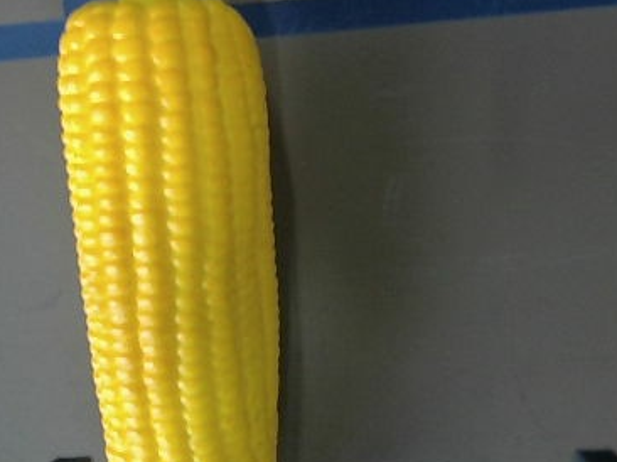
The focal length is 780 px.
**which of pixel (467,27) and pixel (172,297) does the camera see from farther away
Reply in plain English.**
The more distant is pixel (467,27).

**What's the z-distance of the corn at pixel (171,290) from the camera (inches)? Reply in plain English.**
Depth: 7.0 inches.

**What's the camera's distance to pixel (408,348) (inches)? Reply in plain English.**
Its depth is about 9.2 inches.

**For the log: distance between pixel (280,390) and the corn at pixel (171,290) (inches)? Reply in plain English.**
The distance is about 2.6 inches.

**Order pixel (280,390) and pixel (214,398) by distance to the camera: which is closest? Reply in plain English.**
Pretty sure it's pixel (214,398).

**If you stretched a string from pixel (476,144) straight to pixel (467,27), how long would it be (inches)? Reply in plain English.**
Just about 1.3 inches.

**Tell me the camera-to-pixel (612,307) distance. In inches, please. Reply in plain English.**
Depth: 9.3 inches.

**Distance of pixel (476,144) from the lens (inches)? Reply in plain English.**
It's 8.8 inches away.

